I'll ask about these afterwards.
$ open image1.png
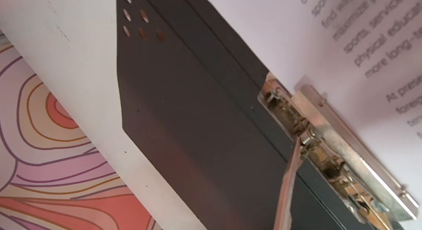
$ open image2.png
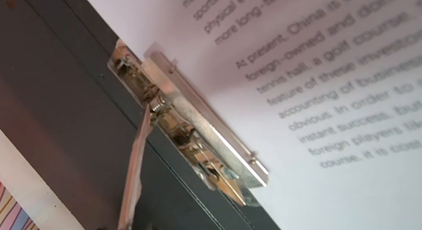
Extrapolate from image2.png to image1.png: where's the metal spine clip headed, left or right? right
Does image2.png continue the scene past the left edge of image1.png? no
